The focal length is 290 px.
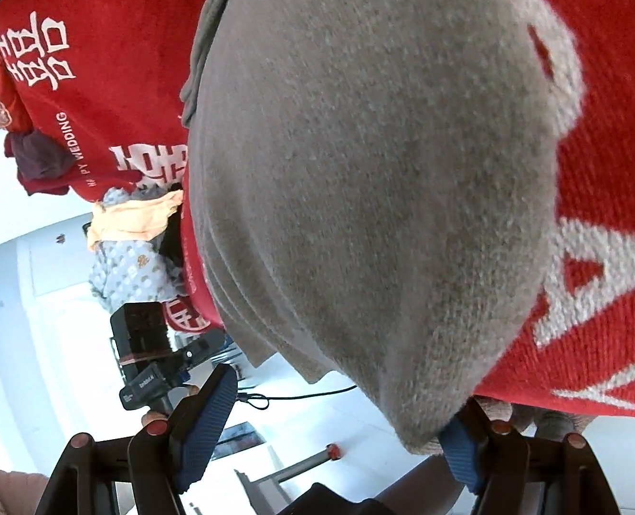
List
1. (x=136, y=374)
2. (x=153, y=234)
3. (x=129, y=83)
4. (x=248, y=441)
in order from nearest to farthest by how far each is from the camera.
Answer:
1. (x=136, y=374)
2. (x=129, y=83)
3. (x=153, y=234)
4. (x=248, y=441)

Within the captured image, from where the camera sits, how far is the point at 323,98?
7.6 centimetres

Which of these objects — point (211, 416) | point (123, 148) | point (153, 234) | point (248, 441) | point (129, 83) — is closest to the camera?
point (211, 416)

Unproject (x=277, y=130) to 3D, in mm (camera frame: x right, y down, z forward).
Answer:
(-15, -47, 100)

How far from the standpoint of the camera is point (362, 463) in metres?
1.113

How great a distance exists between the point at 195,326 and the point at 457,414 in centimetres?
122.0

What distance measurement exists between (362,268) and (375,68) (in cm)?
5.6

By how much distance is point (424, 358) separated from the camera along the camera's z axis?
6.7 centimetres

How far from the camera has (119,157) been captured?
0.699 meters

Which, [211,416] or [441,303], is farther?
[211,416]

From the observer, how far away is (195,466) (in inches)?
2.46

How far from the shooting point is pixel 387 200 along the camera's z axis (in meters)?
0.070

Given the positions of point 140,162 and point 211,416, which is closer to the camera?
point 211,416

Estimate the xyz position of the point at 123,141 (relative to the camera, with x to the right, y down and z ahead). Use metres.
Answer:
(-0.529, -0.335, 0.633)

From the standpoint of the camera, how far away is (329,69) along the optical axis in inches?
2.78

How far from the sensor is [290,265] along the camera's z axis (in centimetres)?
11.7

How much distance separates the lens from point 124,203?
3.028 ft

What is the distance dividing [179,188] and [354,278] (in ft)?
3.316

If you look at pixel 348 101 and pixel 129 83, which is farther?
pixel 129 83

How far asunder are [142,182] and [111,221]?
0.266 meters

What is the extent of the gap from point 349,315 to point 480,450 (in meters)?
0.061

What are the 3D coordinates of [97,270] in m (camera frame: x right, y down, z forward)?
(-0.952, 0.024, 1.006)

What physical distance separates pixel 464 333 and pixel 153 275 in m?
1.095
